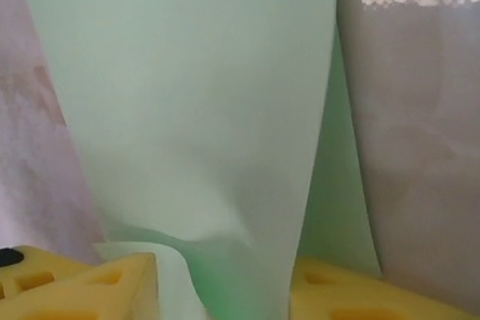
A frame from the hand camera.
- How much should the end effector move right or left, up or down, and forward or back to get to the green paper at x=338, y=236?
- right: 22 millimeters / up: 10 millimeters / forward: 0 millimeters
